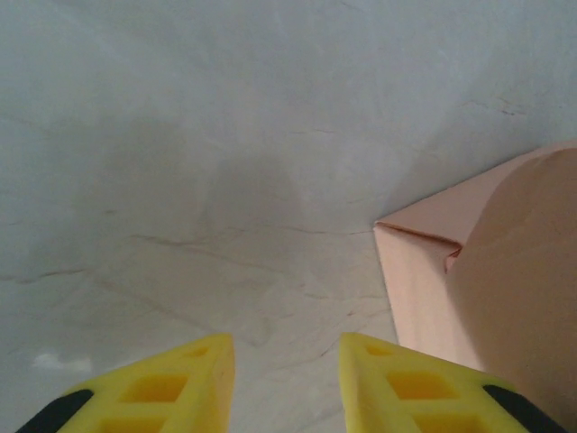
How far does point (484, 132) lie from the point of view of this shot? Use a full sentence. Answer: The z-distance from the camera to point (484, 132) is 5.9 inches.
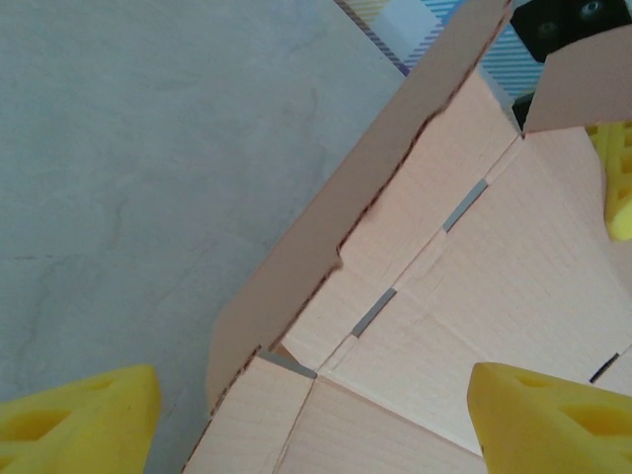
How far does point (461, 238) lie from the point of view of this shot? Use a full sentence. Answer: The z-distance from the camera to point (461, 238) is 4.9 inches.
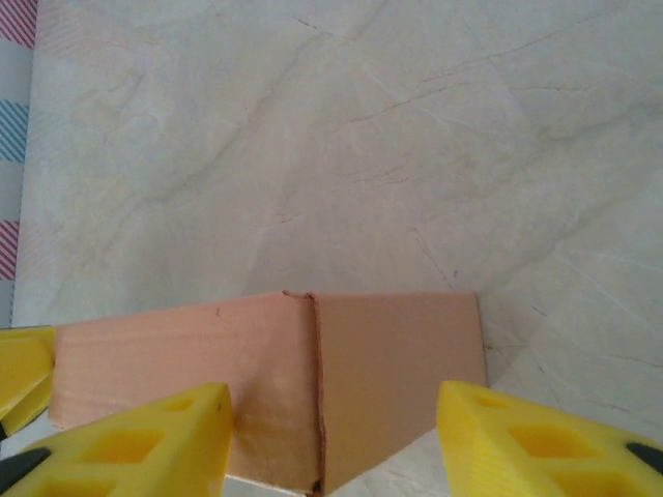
How far does point (105, 101) lie from the point of view of this shot? Use a full sentence. Answer: The z-distance from the camera to point (105, 101) is 15.8 inches.
